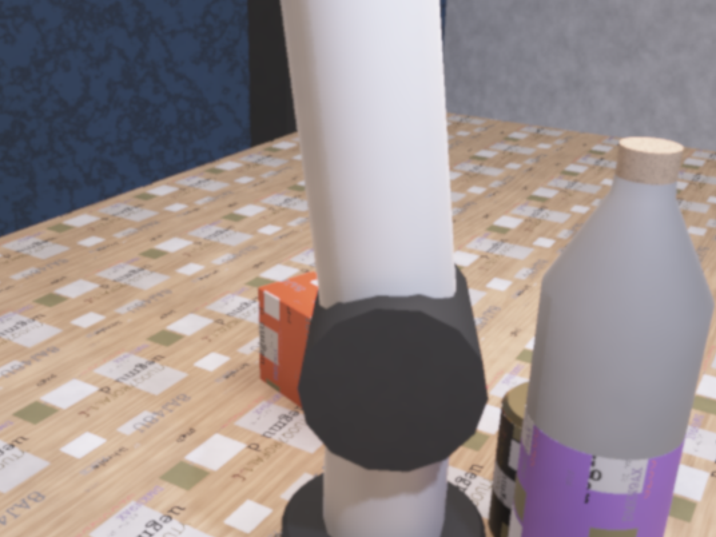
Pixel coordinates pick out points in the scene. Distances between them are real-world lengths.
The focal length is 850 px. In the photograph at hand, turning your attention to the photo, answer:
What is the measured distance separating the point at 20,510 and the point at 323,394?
0.296 metres

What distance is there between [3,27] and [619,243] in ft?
8.377

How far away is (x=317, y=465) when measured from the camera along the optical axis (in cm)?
68.8

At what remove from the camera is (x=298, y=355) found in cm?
74.8

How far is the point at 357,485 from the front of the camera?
20.65 inches

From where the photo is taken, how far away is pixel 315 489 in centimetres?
60.4

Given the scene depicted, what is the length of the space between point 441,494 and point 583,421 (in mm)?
137

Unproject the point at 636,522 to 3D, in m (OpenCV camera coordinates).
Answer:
(0.151, 0.138, 0.462)

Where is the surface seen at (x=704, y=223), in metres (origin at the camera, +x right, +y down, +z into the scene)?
(0.511, -0.066, 1.268)

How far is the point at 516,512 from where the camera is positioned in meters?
0.506

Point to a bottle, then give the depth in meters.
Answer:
[612, 381], 0.429 meters

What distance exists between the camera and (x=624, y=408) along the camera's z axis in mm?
433

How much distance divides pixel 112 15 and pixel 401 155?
258.2cm

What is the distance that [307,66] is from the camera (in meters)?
0.434

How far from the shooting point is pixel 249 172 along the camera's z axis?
4.730 ft
